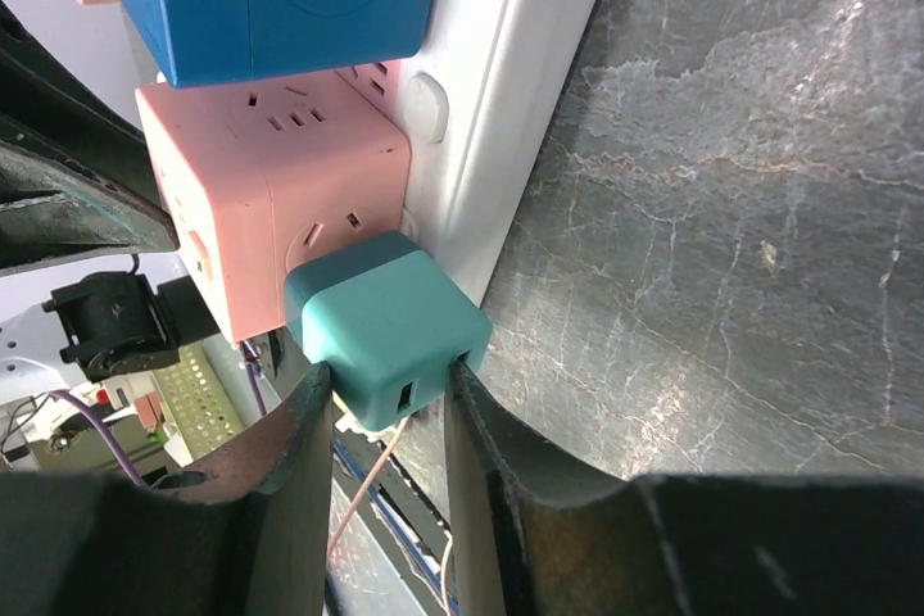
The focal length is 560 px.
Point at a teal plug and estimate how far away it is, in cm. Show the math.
Pixel: (381, 317)
Edge pixels: (330, 363), (443, 272)
Apparent size = √((443 − 330)² + (363 − 272)²) = 145 px
True size ≈ 3.9 cm
Depth = focal length × true size / apparent size = 560 × 3.9 / 145 = 15.1 cm
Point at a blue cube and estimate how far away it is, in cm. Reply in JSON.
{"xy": [220, 41], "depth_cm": 10.6}
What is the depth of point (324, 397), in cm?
11.7
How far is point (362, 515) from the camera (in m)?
0.437
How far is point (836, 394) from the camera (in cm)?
11.2
